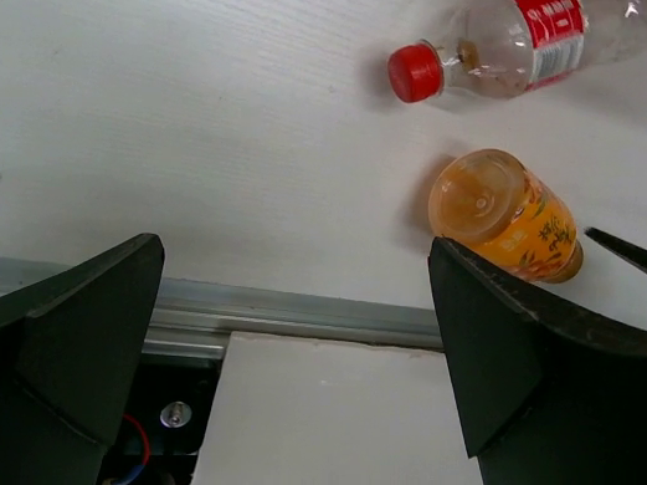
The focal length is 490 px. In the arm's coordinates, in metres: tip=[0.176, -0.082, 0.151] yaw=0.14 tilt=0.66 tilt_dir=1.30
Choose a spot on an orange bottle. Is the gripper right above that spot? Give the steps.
Orange bottle: at (489, 204)
Where the gripper would land: (230, 152)
Offset right in the image ≈ 0.139 m
Offset up in the image ≈ -0.028 m
Image right, in the arm's axes = (cos(yaw), sin(yaw)) = (cos(0.14), sin(0.14)) = (0.990, 0.140)
Image up, in the arm's axes = (-sin(yaw), cos(yaw)) = (-0.140, 0.990)
Move = offset right × image right + offset up × image up = 0.139 × (0.990, 0.140) + (-0.028) × (-0.140, 0.990) = (0.142, -0.008) m
Target = tip + move = (0.176, -0.082) + (0.142, -0.008) = (0.318, -0.090) m
Distance to move = √(0.142² + (-0.008)²) = 0.142 m
Lined up (within 0.02 m)? 0.142 ≥ 0.02, so no
